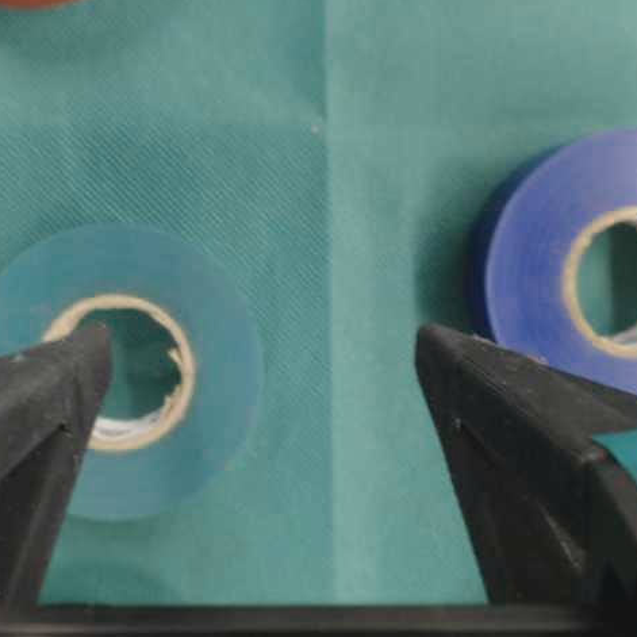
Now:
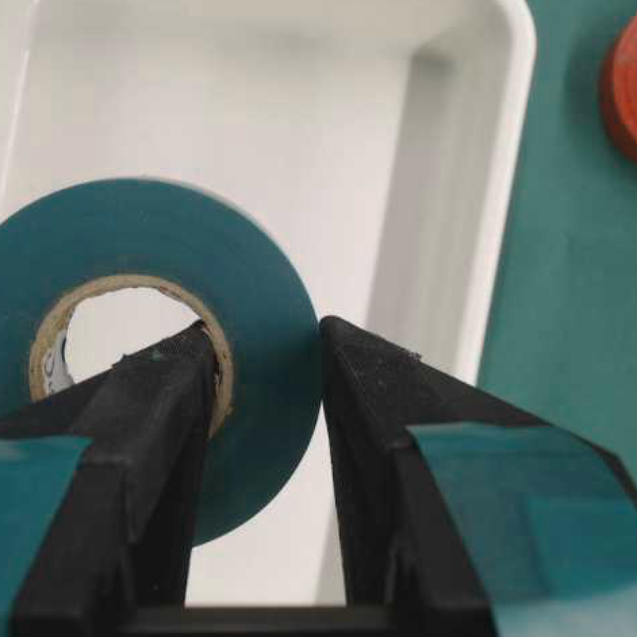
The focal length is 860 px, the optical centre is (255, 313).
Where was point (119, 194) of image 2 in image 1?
moved
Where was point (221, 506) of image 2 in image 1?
moved
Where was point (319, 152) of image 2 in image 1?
out of view
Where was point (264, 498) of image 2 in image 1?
moved
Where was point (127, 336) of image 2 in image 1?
out of view
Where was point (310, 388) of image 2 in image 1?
moved
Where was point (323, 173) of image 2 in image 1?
out of view
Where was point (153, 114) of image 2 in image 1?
out of view
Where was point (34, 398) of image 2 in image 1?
on the gripper
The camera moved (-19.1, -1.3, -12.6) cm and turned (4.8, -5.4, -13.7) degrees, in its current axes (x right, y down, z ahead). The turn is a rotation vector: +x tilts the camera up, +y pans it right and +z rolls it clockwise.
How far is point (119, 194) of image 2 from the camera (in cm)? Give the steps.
Same point in image 1: it moved, so can't triangulate
Depth ~ 12.9 cm
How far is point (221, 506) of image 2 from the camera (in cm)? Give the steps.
Same point in image 1: it moved, so can't triangulate
Depth ~ 14.3 cm
